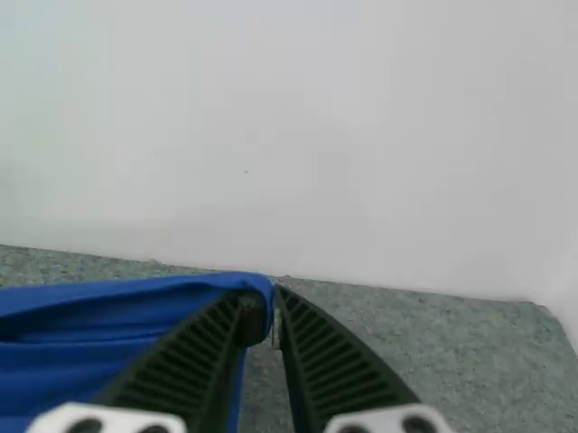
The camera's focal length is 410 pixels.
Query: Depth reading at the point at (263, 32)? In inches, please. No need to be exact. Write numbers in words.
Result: twelve inches
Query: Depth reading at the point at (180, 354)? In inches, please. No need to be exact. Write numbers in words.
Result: four inches
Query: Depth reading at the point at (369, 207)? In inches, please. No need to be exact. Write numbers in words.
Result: seventeen inches
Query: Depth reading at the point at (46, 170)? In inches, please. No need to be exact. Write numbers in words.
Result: fourteen inches
